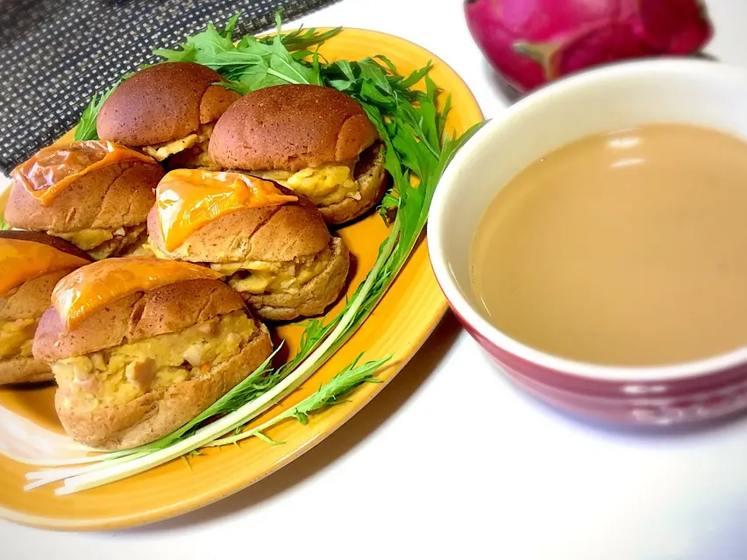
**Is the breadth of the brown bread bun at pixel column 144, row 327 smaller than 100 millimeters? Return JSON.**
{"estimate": true}

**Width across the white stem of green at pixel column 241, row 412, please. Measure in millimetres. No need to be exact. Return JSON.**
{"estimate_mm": 4}

